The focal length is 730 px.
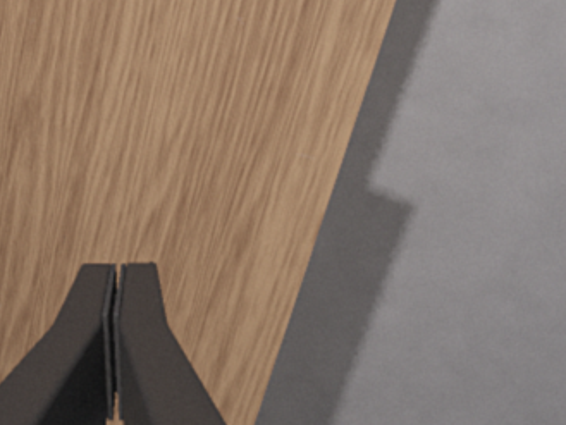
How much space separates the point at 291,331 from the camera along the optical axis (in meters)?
1.005

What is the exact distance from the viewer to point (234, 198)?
0.831 ft

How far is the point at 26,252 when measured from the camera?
0.289 m

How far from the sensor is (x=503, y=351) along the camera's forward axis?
3.029 feet

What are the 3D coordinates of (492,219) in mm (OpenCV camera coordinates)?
(238, 7, 884)

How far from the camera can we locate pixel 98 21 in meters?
0.251

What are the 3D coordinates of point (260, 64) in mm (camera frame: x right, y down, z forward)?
(-7, -48, 237)

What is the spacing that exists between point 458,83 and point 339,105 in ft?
2.150

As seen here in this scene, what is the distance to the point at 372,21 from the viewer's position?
0.223 metres

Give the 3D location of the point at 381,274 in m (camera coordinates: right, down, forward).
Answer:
(0.120, 0.077, 0.944)

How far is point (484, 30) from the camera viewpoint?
2.725 ft

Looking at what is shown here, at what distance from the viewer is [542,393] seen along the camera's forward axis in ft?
3.026

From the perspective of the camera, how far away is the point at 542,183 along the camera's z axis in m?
0.857
